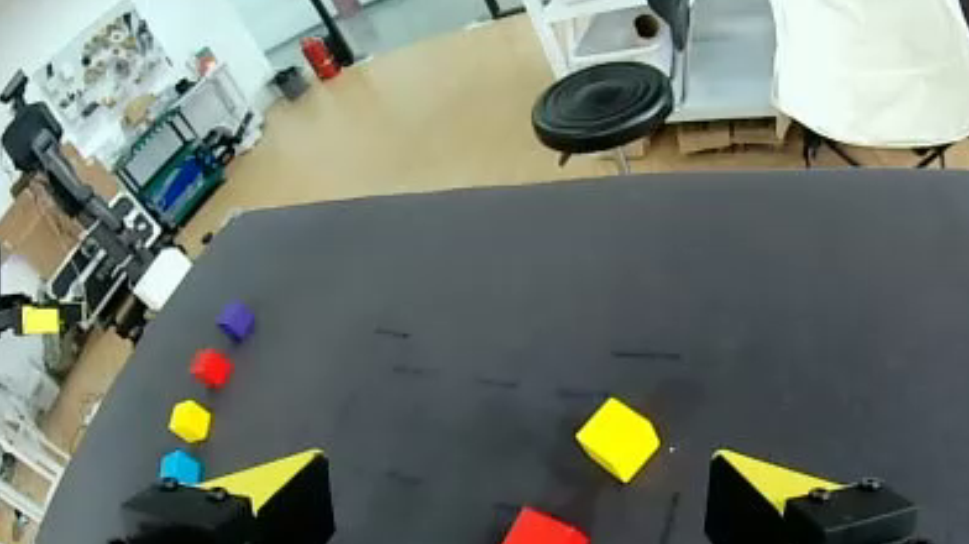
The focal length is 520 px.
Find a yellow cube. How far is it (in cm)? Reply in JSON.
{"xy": [616, 438], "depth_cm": 26.3}
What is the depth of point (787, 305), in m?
0.308
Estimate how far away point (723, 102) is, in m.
1.467
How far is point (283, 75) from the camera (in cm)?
428.5
